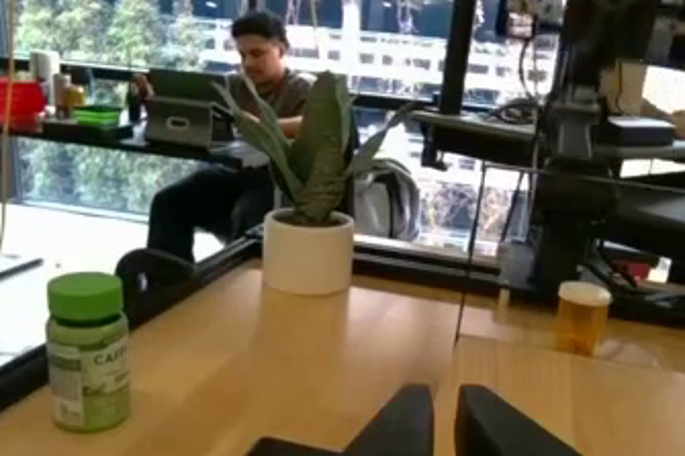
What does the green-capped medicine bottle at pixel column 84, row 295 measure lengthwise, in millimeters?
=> 102 millimeters
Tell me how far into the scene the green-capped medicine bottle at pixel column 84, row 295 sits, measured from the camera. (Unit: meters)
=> 0.406 meters
